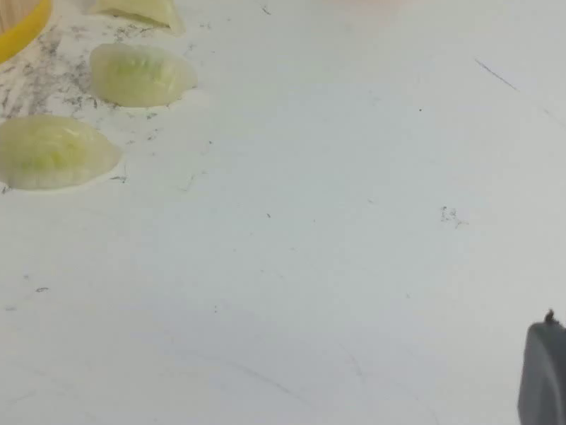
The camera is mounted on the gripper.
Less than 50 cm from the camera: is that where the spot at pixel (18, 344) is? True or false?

true

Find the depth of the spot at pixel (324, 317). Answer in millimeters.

Somewhere near 258 mm.

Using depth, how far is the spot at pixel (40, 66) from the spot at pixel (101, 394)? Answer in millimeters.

~215 mm

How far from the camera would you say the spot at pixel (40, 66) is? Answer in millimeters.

It's roughly 367 mm from the lens.

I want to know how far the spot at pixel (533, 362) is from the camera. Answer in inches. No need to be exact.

Around 4 in.

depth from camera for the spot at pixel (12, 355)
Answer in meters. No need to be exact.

Somewhere near 0.23 m.

